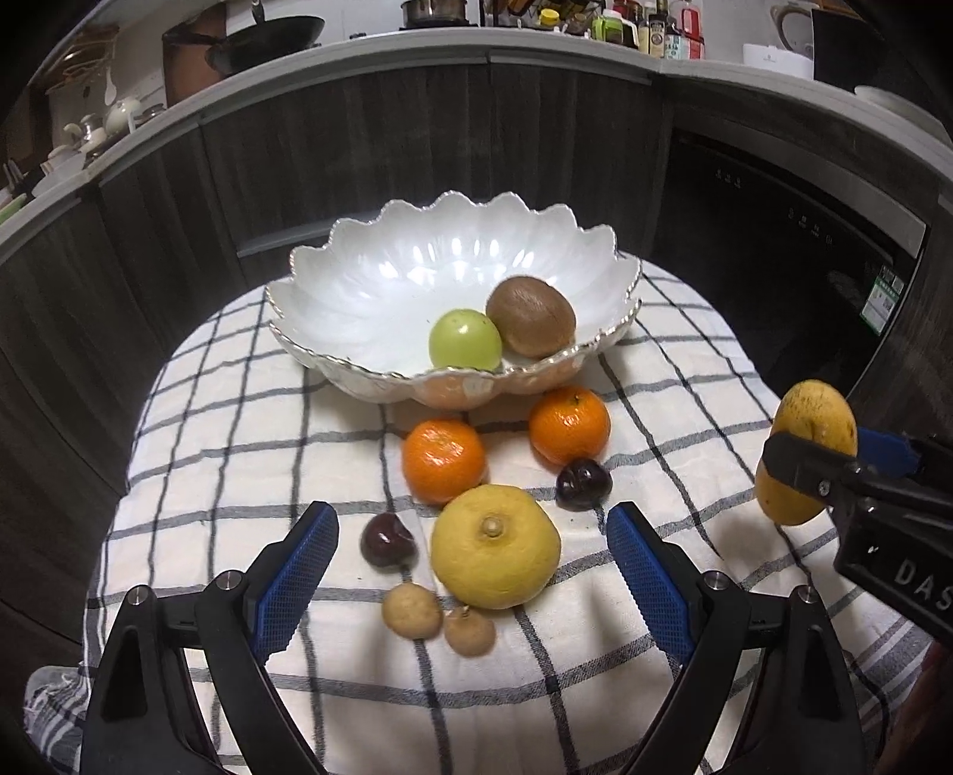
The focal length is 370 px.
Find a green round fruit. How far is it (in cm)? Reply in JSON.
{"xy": [464, 337], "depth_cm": 22.4}
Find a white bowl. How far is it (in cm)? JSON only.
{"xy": [358, 305], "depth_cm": 31.6}
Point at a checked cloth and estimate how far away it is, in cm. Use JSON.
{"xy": [243, 437], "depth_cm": 23.0}
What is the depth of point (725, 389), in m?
0.247
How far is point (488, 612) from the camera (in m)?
0.155
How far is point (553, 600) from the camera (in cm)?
15.8
